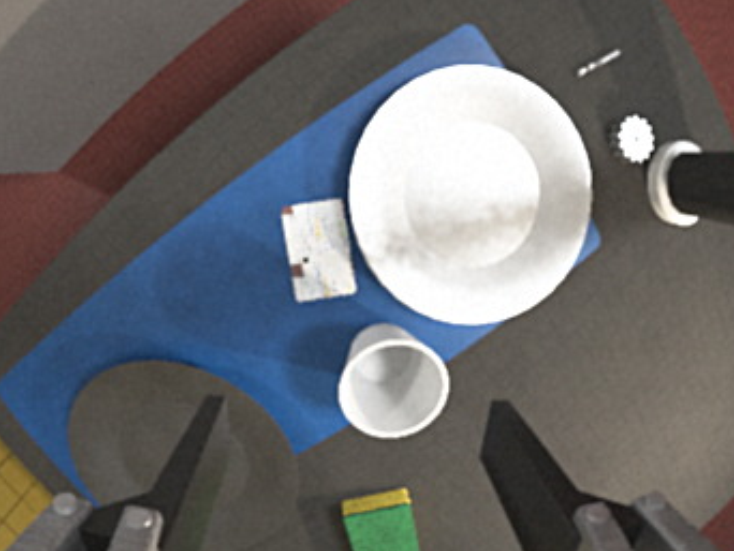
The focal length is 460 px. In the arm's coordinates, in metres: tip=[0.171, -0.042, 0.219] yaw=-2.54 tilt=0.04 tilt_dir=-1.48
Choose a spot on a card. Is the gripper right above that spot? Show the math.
Card: pixel (318, 249)
Where the gripper would land: (333, 251)
Gap right in the image ≈ -0.012 m
Gap up in the image ≈ 0.001 m
Image right, in the arm's axes = (cos(yaw), sin(yaw)) = (cos(-2.54), sin(-2.54)) = (-0.824, -0.566)
Image up, in the arm's axes = (-sin(yaw), cos(yaw)) = (0.566, -0.824)
Move = gap right × image right + gap up × image up = -0.012 × (-0.824, -0.566) + 0.001 × (0.566, -0.824) = (0.010, 0.006) m
Goal = tip + move = (0.171, -0.042) + (0.010, 0.006) = (0.181, -0.036) m
Length of the move = √(0.010² + 0.006²) = 0.012 m
Lined up (within 0.02 m)? 0.012 < 0.02, so yes
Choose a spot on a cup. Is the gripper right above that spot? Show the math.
Cup: pixel (391, 382)
Where the gripper would land: (333, 251)
Gap right in the image ≈ 0.060 m
Gap up in the image ≈ -0.123 m
Image right, in the arm's axes = (cos(yaw), sin(yaw)) = (cos(-2.54), sin(-2.54)) = (-0.824, -0.566)
Image up, in the arm's axes = (-sin(yaw), cos(yaw)) = (0.566, -0.824)
Move = gap right × image right + gap up × image up = 0.060 × (-0.824, -0.566) + (-0.123) × (0.566, -0.824) = (-0.119, 0.067) m
Goal = tip + move = (0.171, -0.042) + (-0.119, 0.067) = (0.052, 0.025) m
Length of the move = √((-0.119)² + 0.067²) = 0.137 m
Lined up (within 0.02 m)? 0.137 ≥ 0.02, so no
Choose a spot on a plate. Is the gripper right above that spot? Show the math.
Plate: pixel (471, 194)
Where the gripper would land: (333, 251)
Gap right in the image ≈ 0.123 m
Gap up in the image ≈ 0.057 m
Image right, in the arm's axes = (cos(yaw), sin(yaw)) = (cos(-2.54), sin(-2.54)) = (-0.824, -0.566)
Image up, in the arm's axes = (-sin(yaw), cos(yaw)) = (0.566, -0.824)
Move = gap right × image right + gap up × image up = 0.123 × (-0.824, -0.566) + 0.057 × (0.566, -0.824) = (-0.069, -0.117) m
Goal = tip + move = (0.171, -0.042) + (-0.069, -0.117) = (0.102, -0.159) m
Length of the move = √((-0.069)² + (-0.117)²) = 0.136 m
Lined up (within 0.02 m)? 0.136 ≥ 0.02, so no
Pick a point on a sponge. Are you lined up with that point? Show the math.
Sponge: pixel (383, 532)
Where the gripper would land: (333, 251)
Gap right in the image ≈ 0.064 m
Gap up in the image ≈ -0.304 m
Image right, in the arm's axes = (cos(yaw), sin(yaw)) = (cos(-2.54), sin(-2.54)) = (-0.824, -0.566)
Image up, in the arm's axes = (-sin(yaw), cos(yaw)) = (0.566, -0.824)
Move = gap right × image right + gap up × image up = 0.064 × (-0.824, -0.566) + (-0.304) × (0.566, -0.824) = (-0.225, 0.214) m
Goal = tip + move = (0.171, -0.042) + (-0.225, 0.214) = (-0.054, 0.172) m
Length of the move = √((-0.225)² + 0.214²) = 0.311 m
Lined up (within 0.02 m)? 0.311 ≥ 0.02, so no
